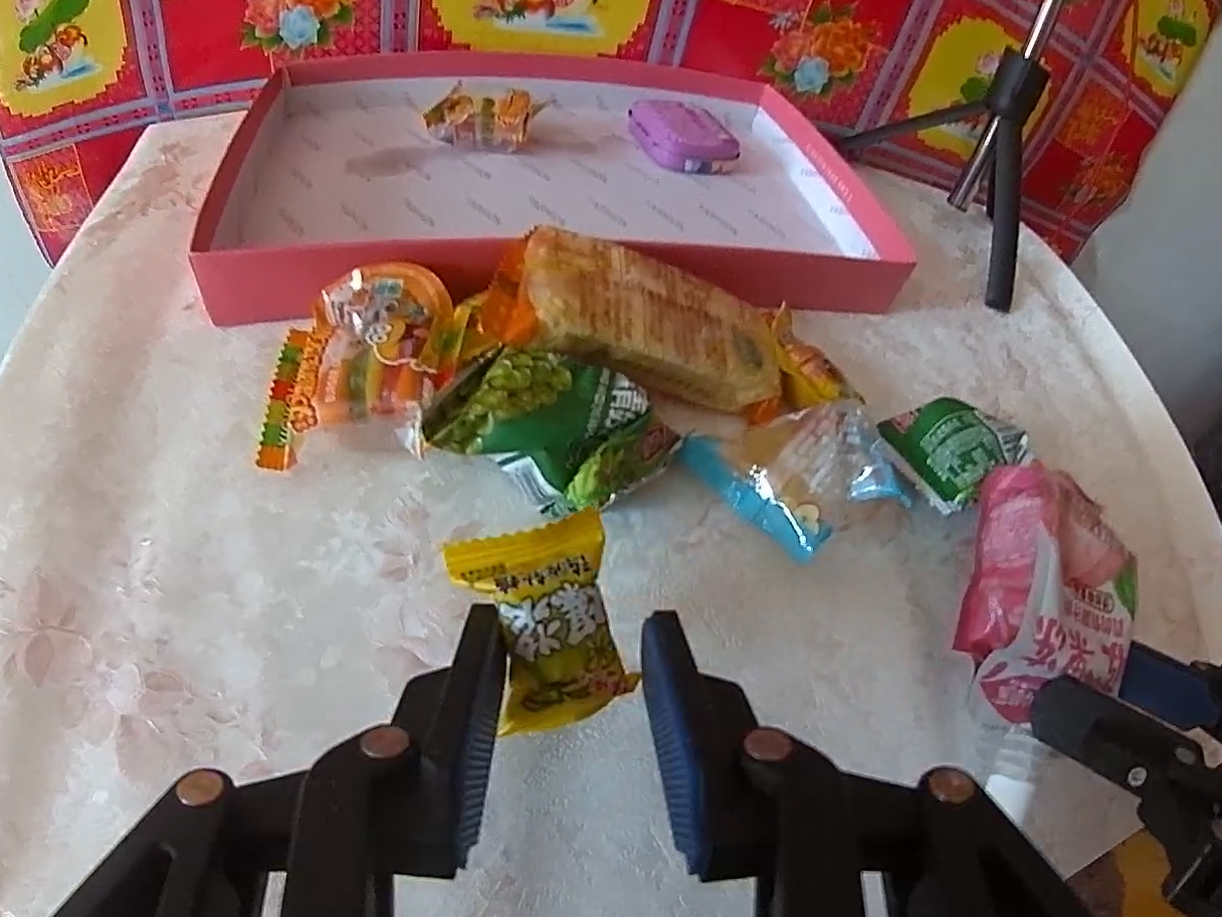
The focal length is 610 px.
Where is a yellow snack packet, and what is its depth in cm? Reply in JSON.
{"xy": [544, 616], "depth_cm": 10.9}
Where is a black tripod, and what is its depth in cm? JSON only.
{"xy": [1006, 184], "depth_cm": 25.0}
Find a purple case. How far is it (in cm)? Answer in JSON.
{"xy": [684, 139], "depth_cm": 26.3}
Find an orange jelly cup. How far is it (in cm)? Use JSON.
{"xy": [383, 315], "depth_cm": 17.1}
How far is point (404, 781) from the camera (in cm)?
7.3
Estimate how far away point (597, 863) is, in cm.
11.9
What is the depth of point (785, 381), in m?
0.186
